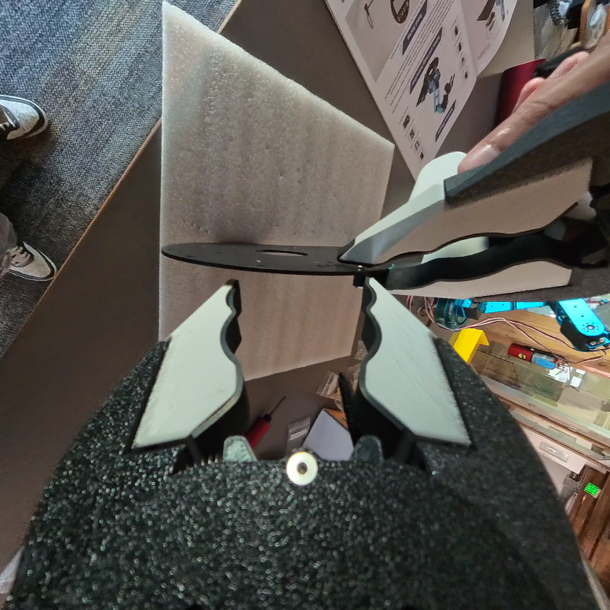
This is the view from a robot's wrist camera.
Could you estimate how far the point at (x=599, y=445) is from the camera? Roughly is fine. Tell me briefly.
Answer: About 4.41 m from the camera.
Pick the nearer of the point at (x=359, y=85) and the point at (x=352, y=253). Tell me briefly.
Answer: I'd say the point at (x=352, y=253).
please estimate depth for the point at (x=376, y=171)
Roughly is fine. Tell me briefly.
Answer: Estimated at 0.34 m.
